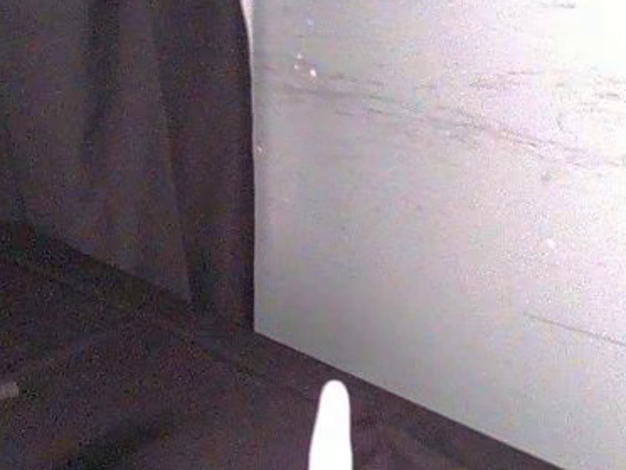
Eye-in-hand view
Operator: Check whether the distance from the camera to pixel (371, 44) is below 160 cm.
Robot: Yes.
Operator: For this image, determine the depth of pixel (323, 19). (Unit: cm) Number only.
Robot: 80.7
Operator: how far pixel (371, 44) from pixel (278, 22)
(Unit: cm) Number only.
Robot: 14.0
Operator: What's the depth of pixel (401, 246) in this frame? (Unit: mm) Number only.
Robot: 831
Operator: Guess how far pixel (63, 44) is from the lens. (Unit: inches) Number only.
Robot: 30.4
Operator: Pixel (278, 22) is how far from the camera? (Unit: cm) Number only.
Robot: 84.8
